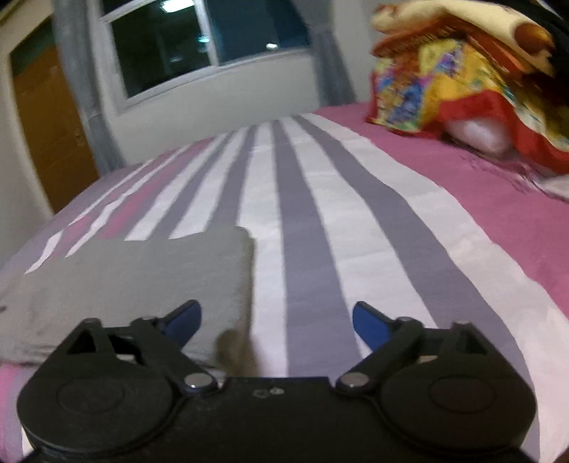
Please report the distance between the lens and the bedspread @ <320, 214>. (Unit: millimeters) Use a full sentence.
The distance between the lens and the bedspread @ <320, 214> is 289 mm.
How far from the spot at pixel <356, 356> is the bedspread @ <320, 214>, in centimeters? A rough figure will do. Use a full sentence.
The straight-line distance between the bedspread @ <320, 214> and the spot at pixel <356, 356> is 18 cm.
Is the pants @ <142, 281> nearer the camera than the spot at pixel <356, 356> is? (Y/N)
N
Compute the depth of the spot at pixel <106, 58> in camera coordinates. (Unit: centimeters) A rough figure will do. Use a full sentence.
In this image, the depth of the spot at pixel <106, 58> is roughly 138 cm.
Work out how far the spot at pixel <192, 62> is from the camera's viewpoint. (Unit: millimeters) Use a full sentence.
The estimated depth of the spot at pixel <192, 62> from the camera is 1581 mm.
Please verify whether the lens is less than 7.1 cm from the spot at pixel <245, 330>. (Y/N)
N
